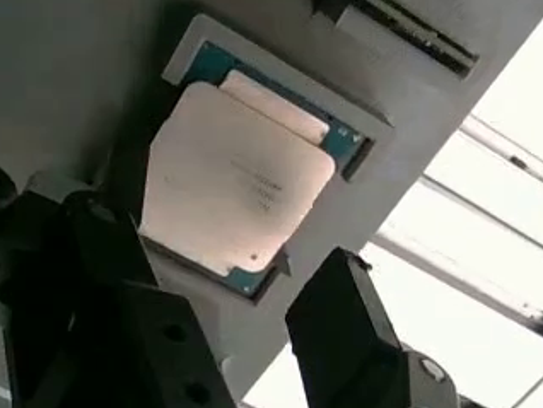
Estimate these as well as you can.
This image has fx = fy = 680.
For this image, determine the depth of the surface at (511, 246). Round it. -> The camera is 21 cm from the surface at (511, 246).
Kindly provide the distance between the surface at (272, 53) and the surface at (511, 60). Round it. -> My estimate is 6 cm.
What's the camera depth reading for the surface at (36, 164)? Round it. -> Roughly 18 cm from the viewpoint.
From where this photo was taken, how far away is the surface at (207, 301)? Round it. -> It's 20 cm away.
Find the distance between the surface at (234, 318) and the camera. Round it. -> It's 20 cm away.
